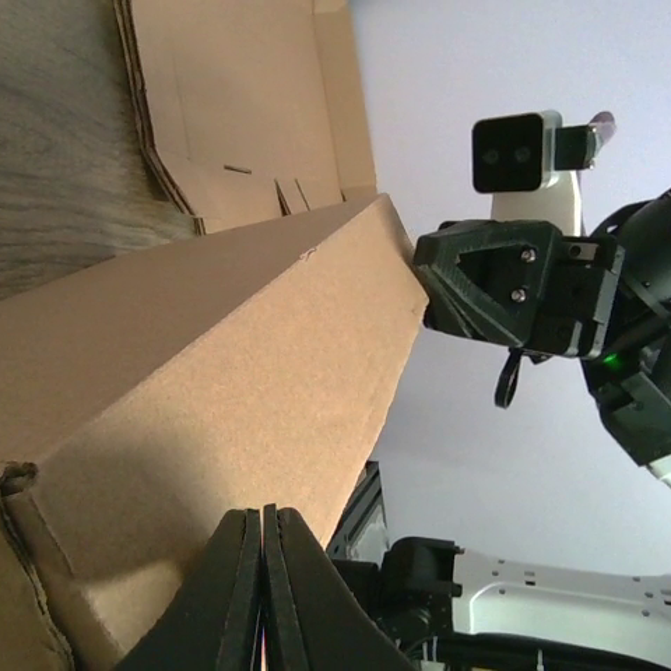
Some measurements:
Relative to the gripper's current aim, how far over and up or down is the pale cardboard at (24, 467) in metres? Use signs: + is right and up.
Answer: [-0.034, 0.023]
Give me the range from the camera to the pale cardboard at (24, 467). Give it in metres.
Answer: 0.077
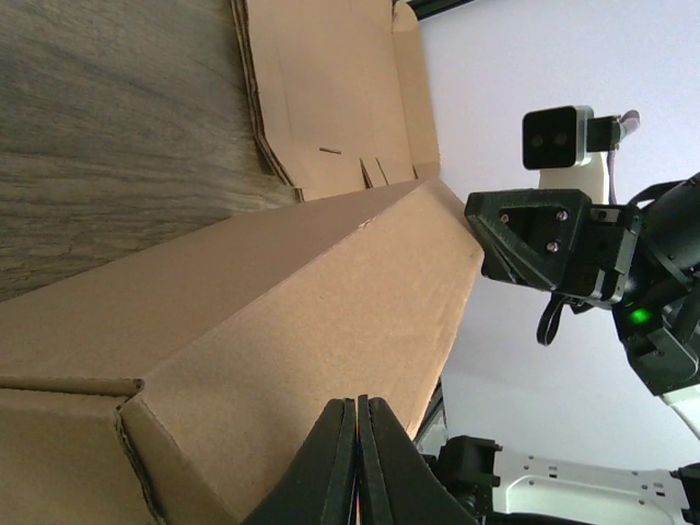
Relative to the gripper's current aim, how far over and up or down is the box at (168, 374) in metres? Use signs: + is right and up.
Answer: [-0.037, 0.017]
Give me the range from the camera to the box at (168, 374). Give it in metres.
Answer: 0.083
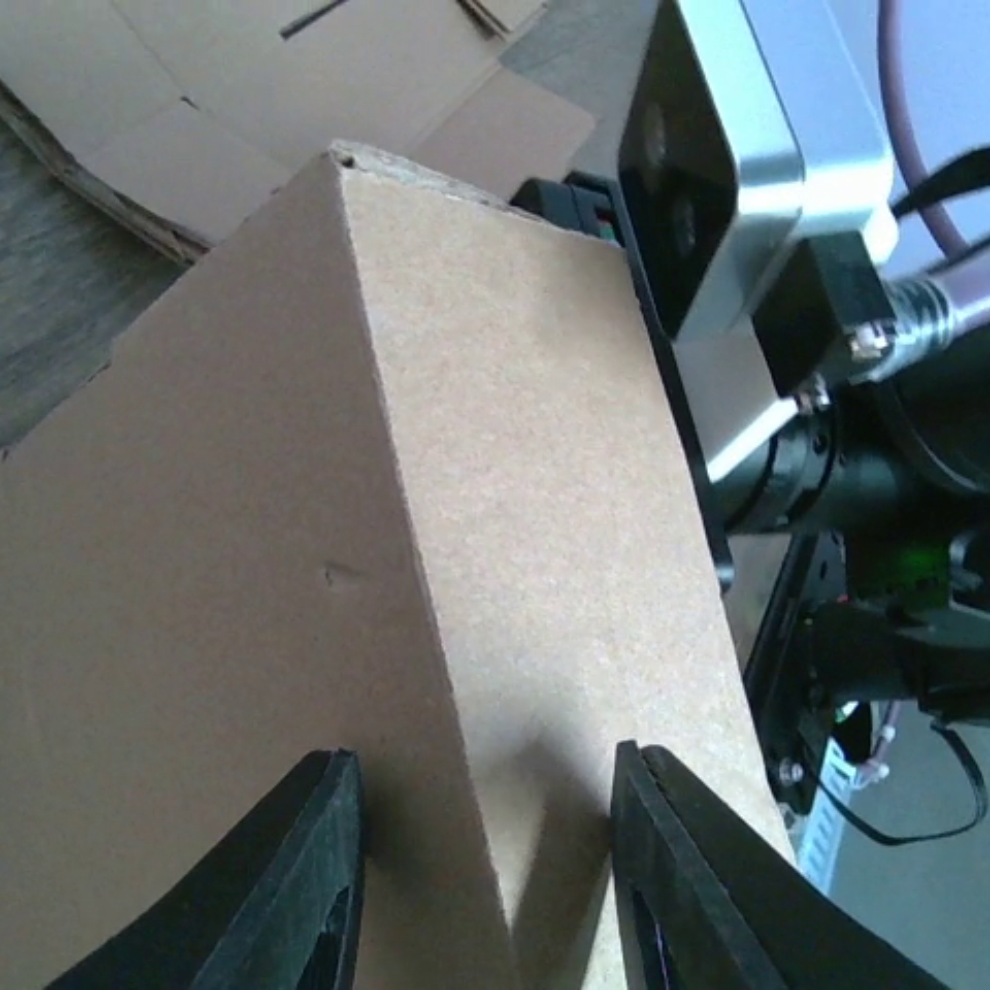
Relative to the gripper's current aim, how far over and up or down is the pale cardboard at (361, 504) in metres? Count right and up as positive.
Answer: [-0.014, 0.032]
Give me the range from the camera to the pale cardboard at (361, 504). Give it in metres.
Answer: 0.093
